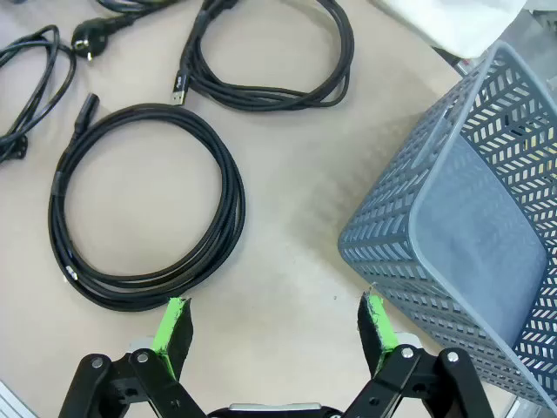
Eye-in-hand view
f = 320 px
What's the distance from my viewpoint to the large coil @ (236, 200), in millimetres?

Around 243 mm

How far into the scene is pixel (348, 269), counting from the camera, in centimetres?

Around 26.4 cm

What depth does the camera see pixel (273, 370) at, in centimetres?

Around 24.0 cm

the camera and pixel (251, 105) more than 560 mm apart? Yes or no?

No

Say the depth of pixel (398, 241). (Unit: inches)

Around 6.1 in

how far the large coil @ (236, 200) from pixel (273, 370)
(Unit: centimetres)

Around 14.3 cm

